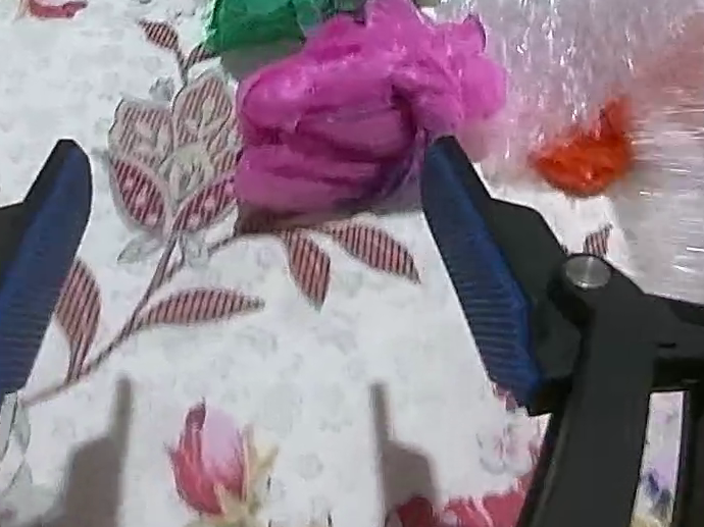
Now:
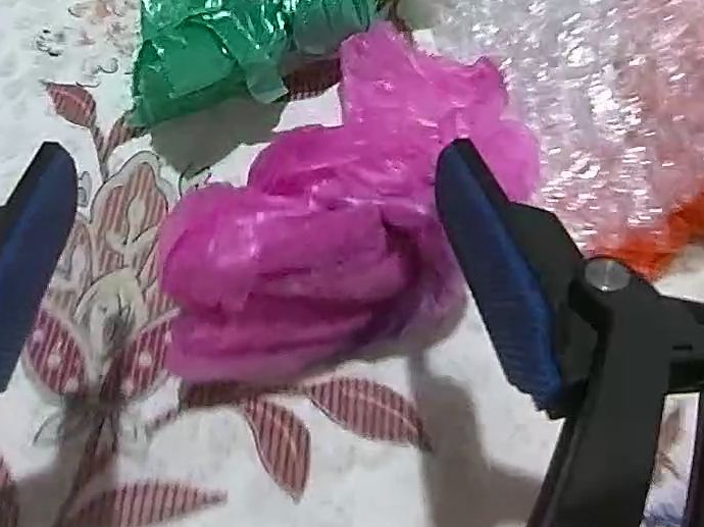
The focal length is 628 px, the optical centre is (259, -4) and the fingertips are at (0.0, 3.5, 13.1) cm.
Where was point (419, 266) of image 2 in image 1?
[414, 128]
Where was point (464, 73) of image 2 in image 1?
[455, 28]
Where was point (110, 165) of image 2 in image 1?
[189, 75]
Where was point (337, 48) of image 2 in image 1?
[363, 5]
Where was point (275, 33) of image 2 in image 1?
out of view
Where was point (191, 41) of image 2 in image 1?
out of view
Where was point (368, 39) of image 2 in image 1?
[387, 1]
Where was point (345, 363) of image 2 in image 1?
[359, 213]
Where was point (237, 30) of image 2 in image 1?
out of view
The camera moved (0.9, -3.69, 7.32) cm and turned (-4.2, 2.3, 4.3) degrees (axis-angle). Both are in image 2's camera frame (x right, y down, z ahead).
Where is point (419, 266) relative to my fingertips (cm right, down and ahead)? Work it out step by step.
In image 1: (414, 128)
Lens distortion: too large to triangulate
Estimated depth ≈ 13.0 cm
Right of the camera ≈ 3.7 cm
Down from the camera ≈ 6.1 cm
Offset = (right, down, depth) - fingertips = (3.7, 6.1, 13.0) - (0.0, 3.5, 13.1) = (3.7, 2.6, -0.1) cm
Is that point where the fingertips would close? no
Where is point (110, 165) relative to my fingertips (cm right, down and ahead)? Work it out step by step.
In image 1: (189, 75)
Lens distortion: small
With the camera's turn undone = (189, 75) rotated by (4.2, -2.3, -4.3) degrees = (168, 35)
Shift in y = 35 - 165 = -130 px
Pixels from centre = 35 - (-4) = 39 px
Depth = (focal length · move down - pixels from centre · move ahead) / shift = (628 · (-3.69) - 39 · 7.32) / (-130) = (-2317.32 - 285.48) / (-130) = -2602.8 / (-130) = 20.0 cm
Right of the camera ≈ -4.9 cm
Down from the camera ≈ 5.6 cm
Offset = (right, down, depth) - fingertips = (-4.9, 5.6, 20.0) - (0.0, 3.5, 13.1) = (-4.9, 2.1, 6.9) cm
Is that point where the fingertips would close? no
